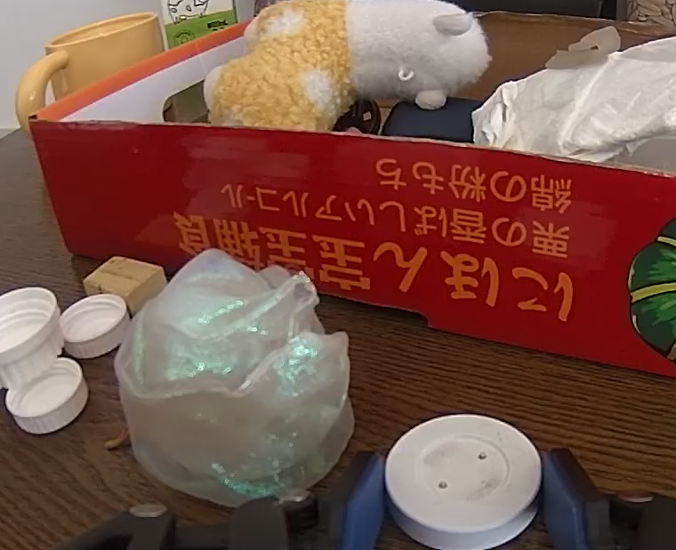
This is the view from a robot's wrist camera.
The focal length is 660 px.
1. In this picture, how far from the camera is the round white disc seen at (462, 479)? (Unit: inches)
Around 5.3 in
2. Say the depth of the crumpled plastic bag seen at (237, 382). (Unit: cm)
Around 14.4 cm
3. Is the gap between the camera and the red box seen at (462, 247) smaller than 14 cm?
No
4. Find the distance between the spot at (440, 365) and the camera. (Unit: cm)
Around 21.0 cm
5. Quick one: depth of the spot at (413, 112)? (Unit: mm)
Around 302 mm
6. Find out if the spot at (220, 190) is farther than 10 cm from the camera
Yes
